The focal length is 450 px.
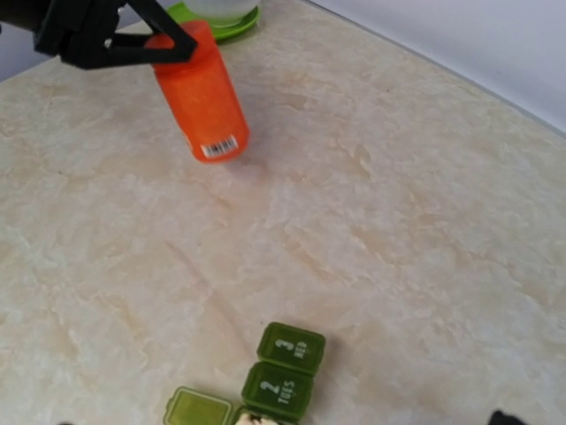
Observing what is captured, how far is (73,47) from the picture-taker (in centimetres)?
24.7

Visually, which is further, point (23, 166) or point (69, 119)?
point (69, 119)

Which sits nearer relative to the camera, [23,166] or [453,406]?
[453,406]

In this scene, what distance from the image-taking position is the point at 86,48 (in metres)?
0.252

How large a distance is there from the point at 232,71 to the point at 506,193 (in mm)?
350

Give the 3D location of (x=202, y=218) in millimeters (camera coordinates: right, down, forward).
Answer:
(-67, 5, 394)

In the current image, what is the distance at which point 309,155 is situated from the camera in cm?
44.3

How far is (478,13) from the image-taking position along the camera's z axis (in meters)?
0.503

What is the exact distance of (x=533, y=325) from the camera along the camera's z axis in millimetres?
314

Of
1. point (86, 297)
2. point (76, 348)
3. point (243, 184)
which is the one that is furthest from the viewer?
point (243, 184)

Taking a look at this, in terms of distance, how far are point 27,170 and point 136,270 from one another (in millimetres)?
199

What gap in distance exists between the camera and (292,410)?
260 millimetres

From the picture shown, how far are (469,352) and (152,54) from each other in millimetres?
304

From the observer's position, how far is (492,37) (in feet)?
1.656

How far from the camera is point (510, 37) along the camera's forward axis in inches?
19.10

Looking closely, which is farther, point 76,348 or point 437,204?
point 437,204

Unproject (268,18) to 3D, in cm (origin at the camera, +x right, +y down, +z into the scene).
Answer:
(-1.5, -29.1, 64.5)

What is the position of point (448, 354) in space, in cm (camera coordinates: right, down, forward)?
(12.2, 10.2, 30.4)

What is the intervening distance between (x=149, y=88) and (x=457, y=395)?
0.468m

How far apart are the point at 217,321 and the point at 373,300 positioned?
0.119 metres

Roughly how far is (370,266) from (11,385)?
291 mm

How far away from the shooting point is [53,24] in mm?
233

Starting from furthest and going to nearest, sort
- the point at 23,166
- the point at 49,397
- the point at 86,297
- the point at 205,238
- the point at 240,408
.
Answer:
the point at 23,166, the point at 205,238, the point at 86,297, the point at 49,397, the point at 240,408
